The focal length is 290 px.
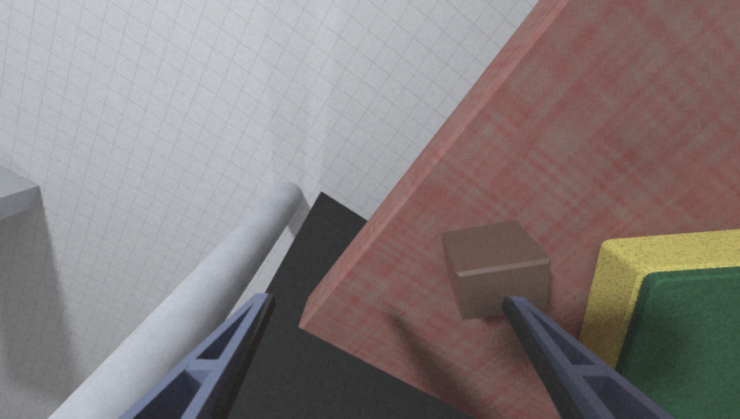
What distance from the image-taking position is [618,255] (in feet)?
0.43

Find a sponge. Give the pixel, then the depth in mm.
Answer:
(671, 319), 119 mm

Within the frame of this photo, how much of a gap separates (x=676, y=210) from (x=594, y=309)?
5.9 centimetres

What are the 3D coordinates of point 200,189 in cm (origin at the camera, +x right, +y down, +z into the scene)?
(-52.0, -6.0, 89.5)

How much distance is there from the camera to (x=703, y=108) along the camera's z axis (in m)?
0.12

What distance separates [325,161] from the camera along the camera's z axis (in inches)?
33.07

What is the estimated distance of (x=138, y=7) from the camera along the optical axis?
2.307 feet

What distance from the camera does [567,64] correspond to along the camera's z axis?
0.365ft

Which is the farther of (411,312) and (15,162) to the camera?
(15,162)

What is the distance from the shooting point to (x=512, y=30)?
0.69 meters

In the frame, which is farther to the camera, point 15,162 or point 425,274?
point 15,162

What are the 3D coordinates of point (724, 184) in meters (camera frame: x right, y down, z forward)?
(0.155, -0.011, 0.128)

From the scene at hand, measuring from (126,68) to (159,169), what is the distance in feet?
0.90

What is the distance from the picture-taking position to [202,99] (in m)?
0.79

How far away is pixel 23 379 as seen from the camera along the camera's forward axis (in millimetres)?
1321

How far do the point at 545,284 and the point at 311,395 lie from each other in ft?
1.22

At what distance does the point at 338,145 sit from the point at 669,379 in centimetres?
76.7

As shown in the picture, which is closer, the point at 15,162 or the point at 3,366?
the point at 15,162

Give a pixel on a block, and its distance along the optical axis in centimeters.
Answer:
(496,268), 11.1 centimeters
